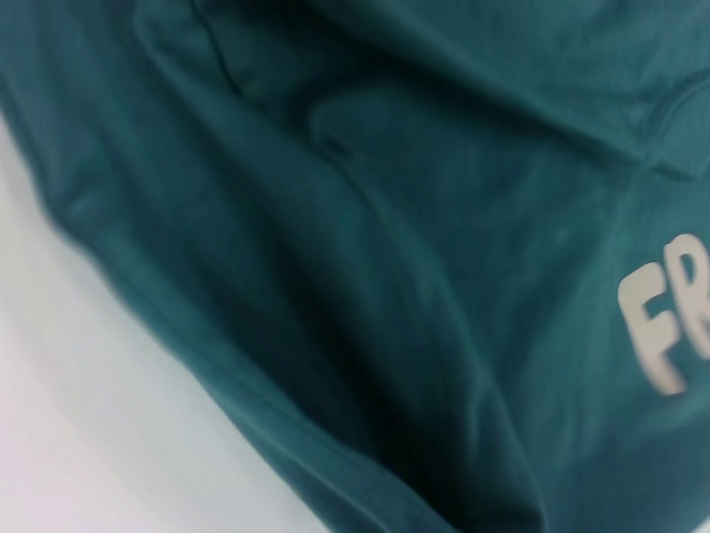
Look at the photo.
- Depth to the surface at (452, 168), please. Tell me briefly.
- In this image, the depth of the surface at (452, 168) is roughly 10.7 inches.
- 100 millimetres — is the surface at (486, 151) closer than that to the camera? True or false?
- False
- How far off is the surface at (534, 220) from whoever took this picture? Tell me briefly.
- The z-distance from the camera to the surface at (534, 220) is 11.0 inches.
